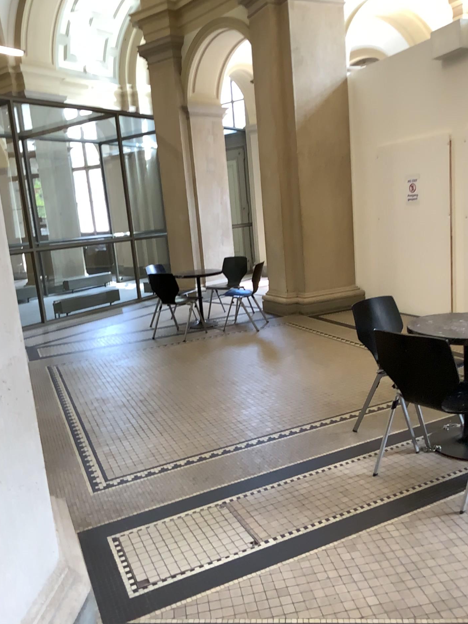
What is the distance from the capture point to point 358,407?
3.74 meters

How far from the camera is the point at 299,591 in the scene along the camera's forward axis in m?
2.01

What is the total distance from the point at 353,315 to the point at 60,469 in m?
2.02

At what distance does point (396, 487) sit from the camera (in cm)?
266

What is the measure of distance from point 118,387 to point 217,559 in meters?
2.61

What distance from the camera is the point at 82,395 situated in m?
4.48

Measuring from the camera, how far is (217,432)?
3.54 m

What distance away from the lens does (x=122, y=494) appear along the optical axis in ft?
9.28

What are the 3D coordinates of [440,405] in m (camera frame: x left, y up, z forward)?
(-0.98, -0.44, 2.51)

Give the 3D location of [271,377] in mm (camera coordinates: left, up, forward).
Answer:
(-326, -567, 4533)

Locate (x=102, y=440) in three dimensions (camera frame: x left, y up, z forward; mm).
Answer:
(878, -858, 3539)

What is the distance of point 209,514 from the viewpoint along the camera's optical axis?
2.56m

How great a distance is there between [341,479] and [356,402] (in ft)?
3.82

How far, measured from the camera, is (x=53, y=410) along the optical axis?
411cm

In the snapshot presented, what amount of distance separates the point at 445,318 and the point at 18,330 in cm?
238

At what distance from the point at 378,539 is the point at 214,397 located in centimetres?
209

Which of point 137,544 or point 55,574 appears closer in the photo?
point 55,574

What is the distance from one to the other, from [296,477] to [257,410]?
1045 millimetres

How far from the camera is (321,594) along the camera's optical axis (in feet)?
6.51
